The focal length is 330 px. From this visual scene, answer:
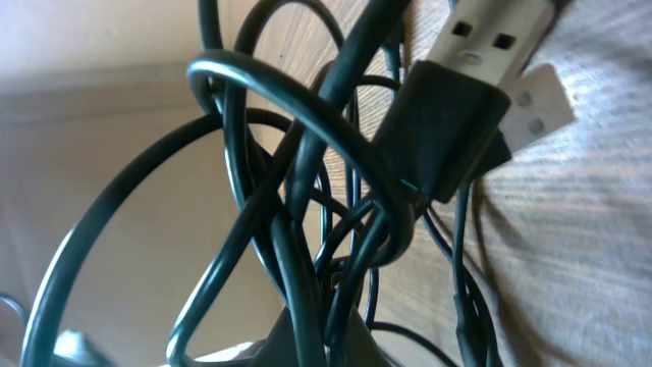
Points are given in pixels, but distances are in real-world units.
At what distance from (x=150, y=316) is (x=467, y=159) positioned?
38.65 inches

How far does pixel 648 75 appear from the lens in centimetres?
6.9

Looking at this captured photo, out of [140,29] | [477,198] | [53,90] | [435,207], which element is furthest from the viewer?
[53,90]

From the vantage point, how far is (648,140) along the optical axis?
0.071 metres

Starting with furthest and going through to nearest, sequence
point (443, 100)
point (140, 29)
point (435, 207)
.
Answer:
point (140, 29) > point (435, 207) > point (443, 100)

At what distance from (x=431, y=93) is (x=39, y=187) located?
1.011 meters

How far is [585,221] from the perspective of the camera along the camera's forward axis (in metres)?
0.087

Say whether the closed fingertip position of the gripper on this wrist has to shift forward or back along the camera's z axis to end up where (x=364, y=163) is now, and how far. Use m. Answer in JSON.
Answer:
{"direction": "back", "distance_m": 0.028}

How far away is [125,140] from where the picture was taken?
84.0cm

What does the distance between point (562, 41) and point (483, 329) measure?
4.01 inches

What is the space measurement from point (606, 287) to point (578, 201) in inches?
0.92

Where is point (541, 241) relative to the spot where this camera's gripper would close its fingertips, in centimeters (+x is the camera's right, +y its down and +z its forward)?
(6.8, -1.7, 0.6)

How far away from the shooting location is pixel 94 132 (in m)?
0.821

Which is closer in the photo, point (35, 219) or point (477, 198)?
point (477, 198)

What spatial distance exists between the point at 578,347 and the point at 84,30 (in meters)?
0.834

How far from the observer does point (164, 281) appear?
0.865 meters

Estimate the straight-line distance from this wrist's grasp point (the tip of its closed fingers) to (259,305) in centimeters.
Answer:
89.8

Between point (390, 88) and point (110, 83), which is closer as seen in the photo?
point (390, 88)

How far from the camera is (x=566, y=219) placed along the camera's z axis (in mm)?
92

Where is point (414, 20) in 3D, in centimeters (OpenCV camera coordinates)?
(3.8, -6.7, 13.6)

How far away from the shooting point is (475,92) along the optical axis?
0.081m

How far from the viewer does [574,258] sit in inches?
3.63

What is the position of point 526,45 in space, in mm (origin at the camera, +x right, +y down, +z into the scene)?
(54, -36, 86)

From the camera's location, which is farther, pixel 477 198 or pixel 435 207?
pixel 435 207

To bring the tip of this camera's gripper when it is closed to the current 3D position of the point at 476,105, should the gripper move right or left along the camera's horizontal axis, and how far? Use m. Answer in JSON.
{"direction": "right", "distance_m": 0.038}

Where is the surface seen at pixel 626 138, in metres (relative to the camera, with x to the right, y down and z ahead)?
(0.069, -0.010, 0.075)
